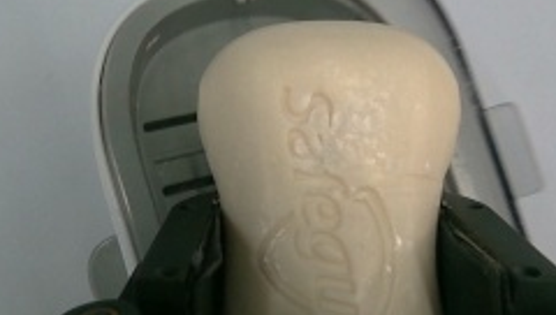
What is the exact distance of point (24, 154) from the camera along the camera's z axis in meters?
0.160

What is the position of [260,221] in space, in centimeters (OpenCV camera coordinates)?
(-0.3, 1.1, 8.3)

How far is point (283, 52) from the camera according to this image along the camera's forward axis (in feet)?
0.285

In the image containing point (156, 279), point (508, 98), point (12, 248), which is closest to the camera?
point (156, 279)

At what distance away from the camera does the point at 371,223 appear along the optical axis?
0.268 feet

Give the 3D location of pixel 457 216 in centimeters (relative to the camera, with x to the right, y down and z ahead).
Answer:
(3.2, 1.1, 8.9)

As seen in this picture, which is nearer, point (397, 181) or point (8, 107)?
point (397, 181)

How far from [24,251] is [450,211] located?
12.9 cm

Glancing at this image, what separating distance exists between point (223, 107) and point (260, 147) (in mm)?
10

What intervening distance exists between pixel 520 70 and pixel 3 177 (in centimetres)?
17.7

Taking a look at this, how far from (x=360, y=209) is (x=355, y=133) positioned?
1.3 cm

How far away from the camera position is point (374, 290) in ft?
0.262

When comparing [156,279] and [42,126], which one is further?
[42,126]

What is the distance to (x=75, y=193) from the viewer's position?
0.521 feet

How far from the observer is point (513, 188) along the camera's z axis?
171 millimetres

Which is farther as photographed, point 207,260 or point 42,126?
point 42,126

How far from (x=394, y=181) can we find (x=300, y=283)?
0.91 inches

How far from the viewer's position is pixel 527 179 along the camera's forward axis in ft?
0.568

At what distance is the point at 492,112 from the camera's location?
0.175 metres

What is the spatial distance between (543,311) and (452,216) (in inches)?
0.99

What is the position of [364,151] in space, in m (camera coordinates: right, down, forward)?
(0.014, -0.001, 0.084)

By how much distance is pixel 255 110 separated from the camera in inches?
3.35

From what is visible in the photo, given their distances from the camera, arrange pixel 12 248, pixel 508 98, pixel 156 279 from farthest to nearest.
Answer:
1. pixel 508 98
2. pixel 12 248
3. pixel 156 279
